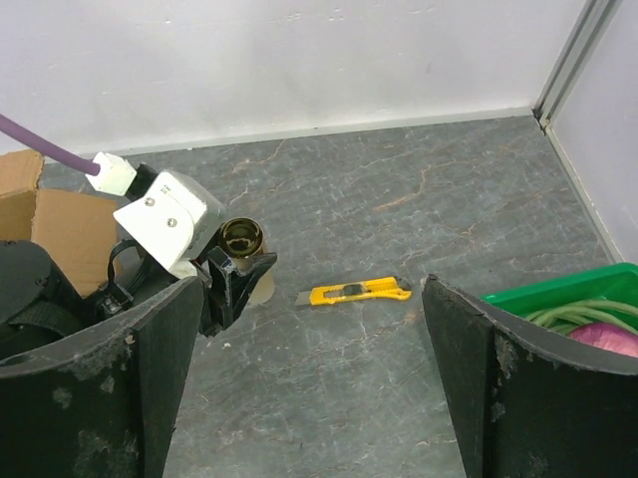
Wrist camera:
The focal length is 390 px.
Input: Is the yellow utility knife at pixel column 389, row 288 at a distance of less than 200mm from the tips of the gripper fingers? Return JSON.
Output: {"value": false}
